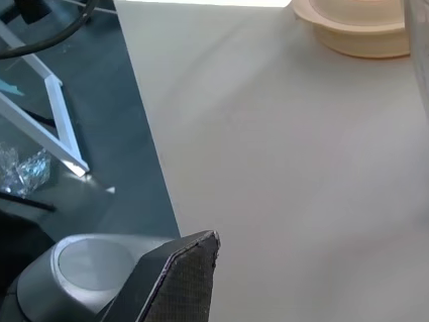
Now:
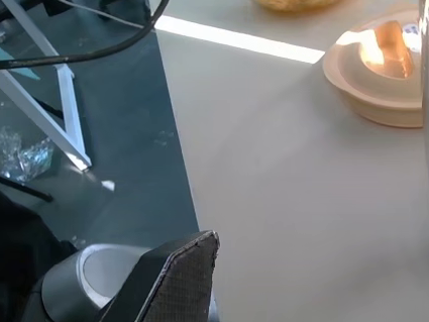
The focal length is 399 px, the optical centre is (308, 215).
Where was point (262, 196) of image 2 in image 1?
[236, 153]
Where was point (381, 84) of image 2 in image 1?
[358, 8]
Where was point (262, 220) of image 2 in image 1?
[237, 179]
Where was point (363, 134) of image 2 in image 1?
[345, 72]
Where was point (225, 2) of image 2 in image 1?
out of view
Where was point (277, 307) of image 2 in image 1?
[258, 273]
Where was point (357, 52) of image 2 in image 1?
out of view
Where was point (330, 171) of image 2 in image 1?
[310, 116]
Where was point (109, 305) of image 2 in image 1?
on the gripper
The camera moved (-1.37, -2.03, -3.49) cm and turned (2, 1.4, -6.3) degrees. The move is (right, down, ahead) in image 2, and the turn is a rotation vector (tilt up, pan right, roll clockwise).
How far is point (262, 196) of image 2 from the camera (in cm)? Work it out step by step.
In image 1: (236, 153)
Lens distortion: small
Without the rotation = (236, 153) rotated by (-2, -1.4, 6.3) degrees = (233, 159)
Parallax in y = 159 - 196 = -37 px
Pixels from centre = 159 - 215 = -56 px
Depth = (focal length · move down - pixels from centre · move ahead) / parallax = (399 · (-2.03) - (-56) · (-3.49)) / (-37) = (-809.97 - 195.44) / (-37) = -1005.41 / (-37) = 27.2 cm
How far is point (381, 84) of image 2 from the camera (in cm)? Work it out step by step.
In image 1: (358, 8)
Lens distortion: small
Without the rotation = (358, 8) rotated by (-2, -1.4, 6.3) degrees = (369, 32)
Parallax in y = 32 - 84 = -52 px
Pixels from centre = 32 - 215 = -183 px
Depth = (focal length · move down - pixels from centre · move ahead) / parallax = (399 · (-2.03) - (-183) · (-3.49)) / (-52) = (-809.97 - 638.67) / (-52) = -1448.64 / (-52) = 27.9 cm
